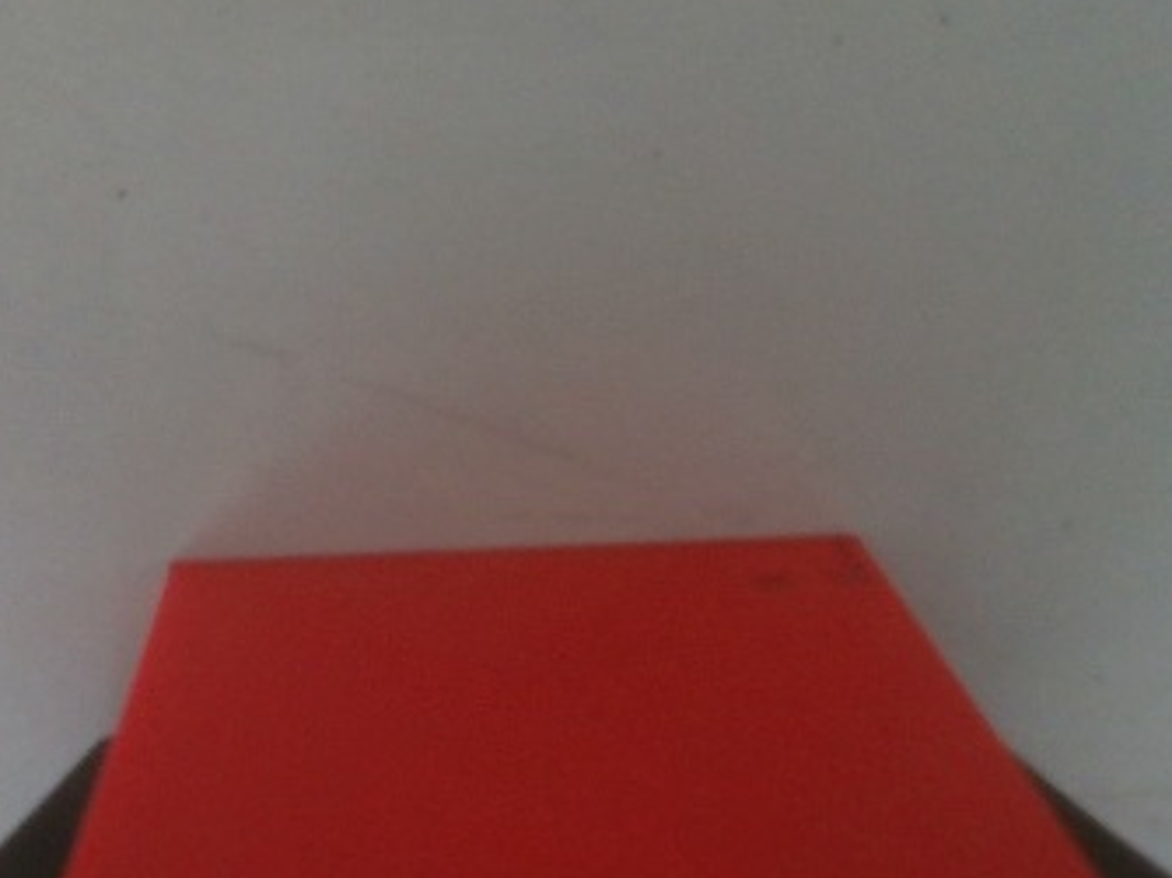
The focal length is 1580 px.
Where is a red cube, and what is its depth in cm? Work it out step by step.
Position in the image: (561, 813)
Edge pixels: (89, 808), (1047, 808)
Size in pixels = 1047 − 89 = 958 px
Real size ≈ 5.6 cm
Depth = focal length × real size ÷ size in pixels = 1580 × 5.6 ÷ 958 = 9.2 cm
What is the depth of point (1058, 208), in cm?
11.5
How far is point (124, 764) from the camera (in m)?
0.092
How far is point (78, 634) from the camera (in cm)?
12.0
